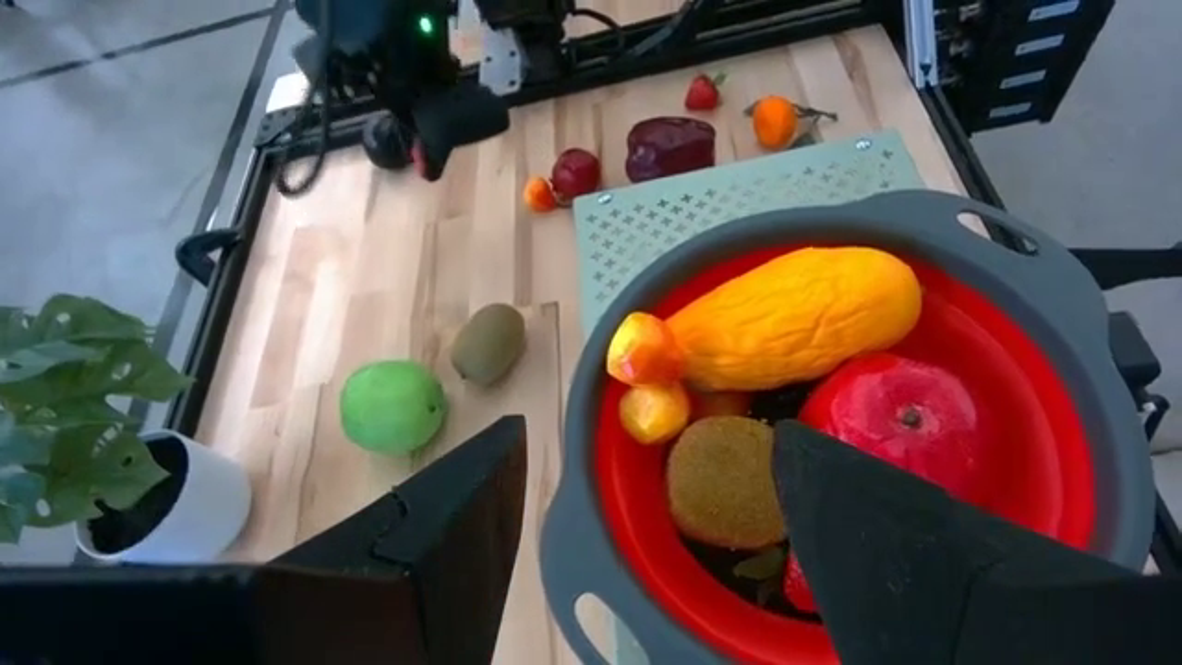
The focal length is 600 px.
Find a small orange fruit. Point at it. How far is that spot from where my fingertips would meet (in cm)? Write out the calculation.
Where the fingertips would meet: pixel (651, 443), depth ≈ 11.0 cm
Small orange fruit: pixel (654, 405), depth ≈ 25.1 cm
Forward = object depth - fingertip depth = 25.1 - 11.0 = 14.1 cm
Right of the fingertips ≈ 1.4 cm
Down from the fingertips ≈ 0.9 cm
Straight-line distance = √(forward² + right² + down²) = √(14.1² + 1.4² + 0.9²) = 14.2 cm
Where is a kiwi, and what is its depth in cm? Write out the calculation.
Position in the image: (490, 340)
Edge pixels: (462, 377), (517, 310)
Size in pixels = √((517 - 462)² + (377 - 310)²) = 87 px
Real size ≈ 7.2 cm
Distance from the camera = focal length × real size / size in pixels = 600 × 7.2 / 87 = 49.7 cm
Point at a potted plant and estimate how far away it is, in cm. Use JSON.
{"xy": [120, 490], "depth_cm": 36.6}
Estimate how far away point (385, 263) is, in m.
0.619
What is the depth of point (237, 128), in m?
2.356
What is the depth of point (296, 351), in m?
0.585
